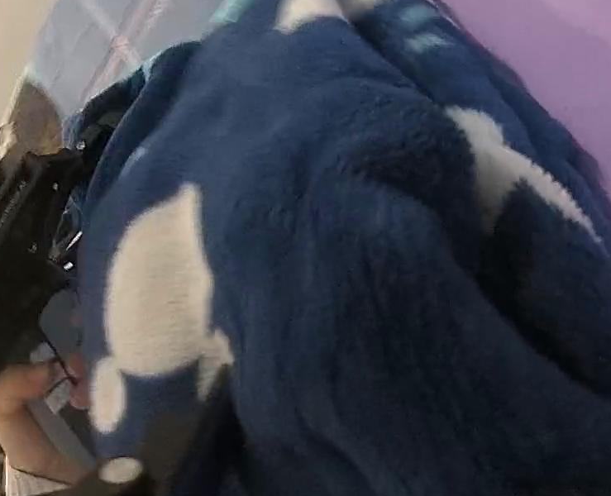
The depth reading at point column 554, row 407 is 2.6 inches.
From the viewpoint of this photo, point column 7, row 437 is 9.6 inches away.
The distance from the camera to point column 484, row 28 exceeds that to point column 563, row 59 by 1.4 inches.
